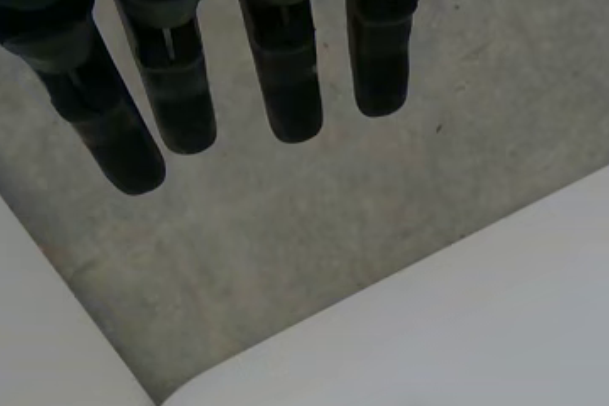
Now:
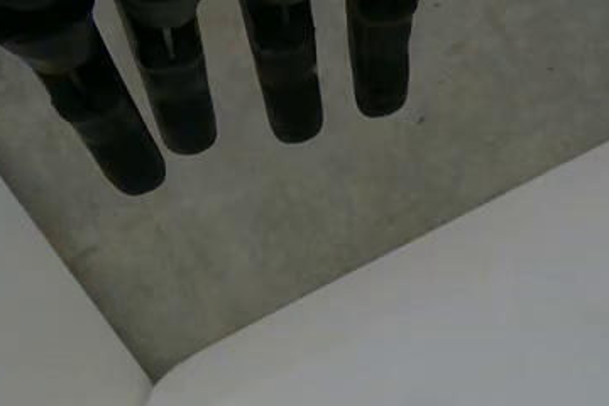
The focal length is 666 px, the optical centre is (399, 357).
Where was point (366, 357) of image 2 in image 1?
[384, 385]
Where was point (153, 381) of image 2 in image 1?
[157, 403]
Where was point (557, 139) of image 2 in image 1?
[581, 148]
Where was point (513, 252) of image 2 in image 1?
[540, 271]
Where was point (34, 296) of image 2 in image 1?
[29, 317]
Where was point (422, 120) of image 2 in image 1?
[439, 129]
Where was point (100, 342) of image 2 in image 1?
[99, 363]
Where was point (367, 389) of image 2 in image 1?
out of view
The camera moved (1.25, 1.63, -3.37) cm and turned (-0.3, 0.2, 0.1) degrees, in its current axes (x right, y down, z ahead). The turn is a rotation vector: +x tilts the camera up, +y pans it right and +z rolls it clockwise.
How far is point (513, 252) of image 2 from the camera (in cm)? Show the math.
In image 1: (540, 271)
Lens distortion: small
Corrected for the turn = (540, 271) rotated by (0.3, -0.2, -0.1) degrees = (538, 267)
Shift in x = 538 - 513 = 25 px
Pixels from centre = 538 - 399 = 139 px
Depth = (focal length * move right - pixels from centre * move ahead) / shift = (666 * 1.25 - 139 * (-3.37)) / 25 = (832.5 - (-468.43)) / 25 = 1300.93 / 25 = 52.0 cm
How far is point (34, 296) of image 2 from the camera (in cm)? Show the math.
In image 1: (29, 317)
Lens distortion: small
Corrected for the turn = (29, 317) rotated by (0.3, -0.2, -0.1) degrees = (26, 314)
Shift in y = 314 - 296 = 18 px
Pixels from centre = 314 - 357 = -43 px
Depth = (focal length * move down - pixels from centre * move ahead) / shift = (666 * 1.63 - (-43) * (-3.37)) / 18 = (1085.58 - 144.91) / 18 = 940.67 / 18 = 52.3 cm
